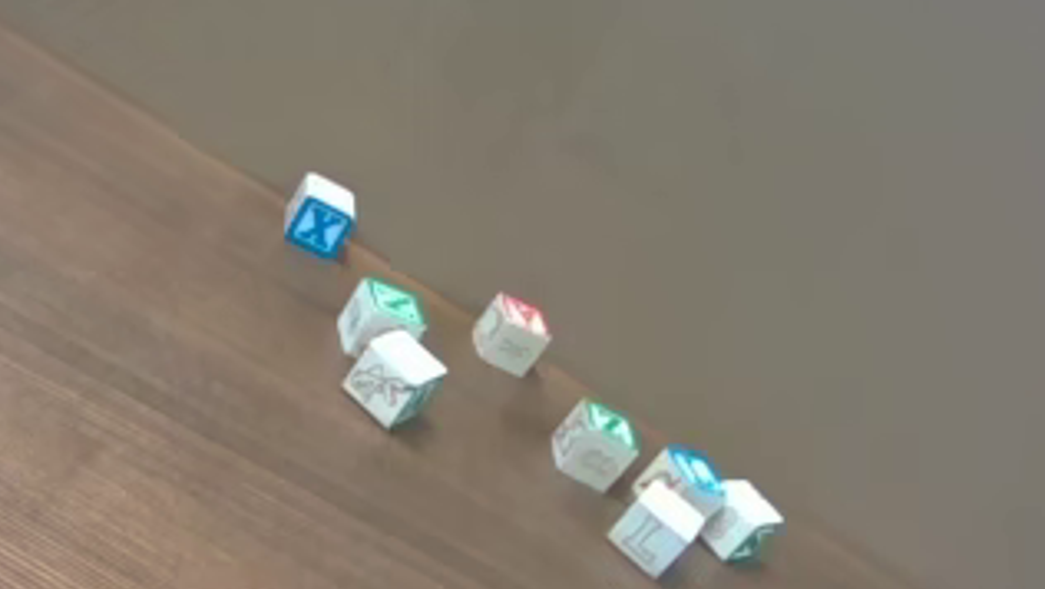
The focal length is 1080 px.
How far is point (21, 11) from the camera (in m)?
0.618
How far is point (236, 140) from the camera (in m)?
0.631
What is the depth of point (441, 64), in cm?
59.1
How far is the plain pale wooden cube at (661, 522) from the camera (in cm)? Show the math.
Physical span ≈ 3.9 cm
Edge pixels: (629, 559), (684, 496)
Span in pixels = √((684 − 629)² + (559 − 496)²) = 84 px
Distance = focal length × physical span ÷ span in pixels = 1080 × 3.9 ÷ 84 = 50.1 cm
